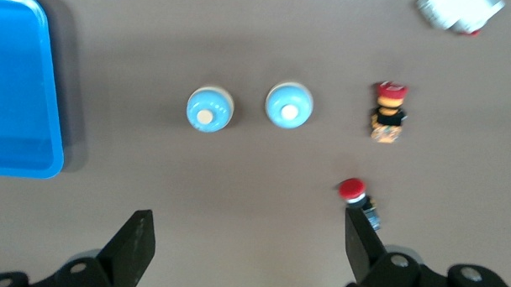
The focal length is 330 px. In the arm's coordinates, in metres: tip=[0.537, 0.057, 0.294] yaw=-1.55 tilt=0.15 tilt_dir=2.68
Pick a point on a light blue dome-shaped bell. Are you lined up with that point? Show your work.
Light blue dome-shaped bell: at (290, 102)
Spot straight below the gripper: (275, 89)
Offset right in the picture ≈ 0.019 m
Offset up in the picture ≈ -0.013 m
Picture right, in the arm's axes = (cos(yaw), sin(yaw)) = (cos(-1.55), sin(-1.55)) = (0.021, -1.000)
Picture up, in the arm's axes = (-sin(yaw), cos(yaw)) = (1.000, 0.021)
Move = offset right * picture right + offset up * picture up = 0.019 * (0.021, -1.000) + (-0.013) * (1.000, 0.021) = (-0.013, -0.019) m
New position = tip + move = (0.537, 0.057) + (-0.013, -0.019) = (0.524, 0.038) m
Length of the move = sqrt((-0.013)^2 + (-0.019)^2) = 0.023 m
Lined up (within 0.02 m)? 0.023 >= 0.02, so no
